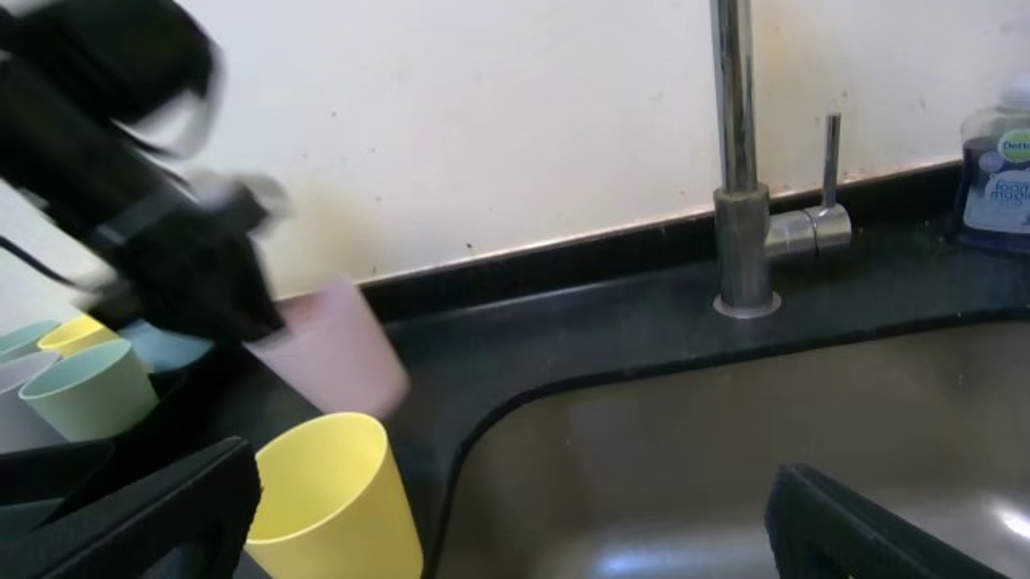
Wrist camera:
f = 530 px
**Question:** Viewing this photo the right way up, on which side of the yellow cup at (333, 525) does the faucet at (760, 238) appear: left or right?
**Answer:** Right.

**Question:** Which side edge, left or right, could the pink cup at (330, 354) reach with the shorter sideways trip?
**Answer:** Left.

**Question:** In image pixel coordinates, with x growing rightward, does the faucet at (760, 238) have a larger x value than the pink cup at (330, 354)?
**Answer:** Yes.

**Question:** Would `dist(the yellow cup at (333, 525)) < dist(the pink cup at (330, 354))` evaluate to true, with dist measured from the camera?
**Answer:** Yes.

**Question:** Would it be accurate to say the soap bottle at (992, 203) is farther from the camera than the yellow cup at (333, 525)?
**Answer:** Yes.

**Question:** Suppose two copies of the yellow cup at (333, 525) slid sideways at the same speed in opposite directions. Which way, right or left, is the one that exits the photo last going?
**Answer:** Right.

